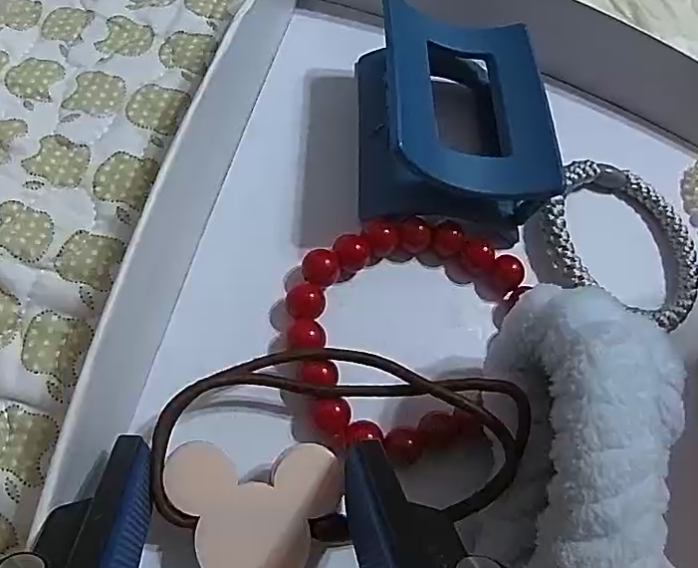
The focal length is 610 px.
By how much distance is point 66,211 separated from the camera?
5.98 inches

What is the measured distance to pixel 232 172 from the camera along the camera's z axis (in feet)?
0.539

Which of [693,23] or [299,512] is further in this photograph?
[693,23]

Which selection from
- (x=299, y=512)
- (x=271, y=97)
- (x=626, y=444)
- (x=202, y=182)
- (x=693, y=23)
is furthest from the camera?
(x=693, y=23)

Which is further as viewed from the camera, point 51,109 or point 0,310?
point 51,109

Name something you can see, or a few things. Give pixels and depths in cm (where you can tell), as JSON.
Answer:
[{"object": "pale blue scrunchie", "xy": [593, 428], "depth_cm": 10.2}, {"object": "white tray", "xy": [155, 219], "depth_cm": 12.2}, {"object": "silver hair tie", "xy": [623, 249]}, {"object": "red bead bracelet", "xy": [384, 259]}, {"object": "pink mouse-head hair tie", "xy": [250, 528]}]

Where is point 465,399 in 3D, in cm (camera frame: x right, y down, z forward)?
(2.8, 2.7, 14.2)

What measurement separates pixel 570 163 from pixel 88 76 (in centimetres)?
15.3

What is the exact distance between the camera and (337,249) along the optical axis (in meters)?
0.153

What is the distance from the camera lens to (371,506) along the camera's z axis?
9.7cm

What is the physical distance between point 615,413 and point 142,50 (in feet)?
0.556

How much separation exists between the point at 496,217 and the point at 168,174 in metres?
0.088

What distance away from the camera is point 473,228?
6.52 inches

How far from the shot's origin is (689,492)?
0.152m

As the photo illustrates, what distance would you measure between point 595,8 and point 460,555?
0.179 m

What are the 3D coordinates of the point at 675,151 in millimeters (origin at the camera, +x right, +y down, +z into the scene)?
(126, -50, 207)

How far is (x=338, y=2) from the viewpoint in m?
0.200

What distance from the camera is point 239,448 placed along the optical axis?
0.443ft
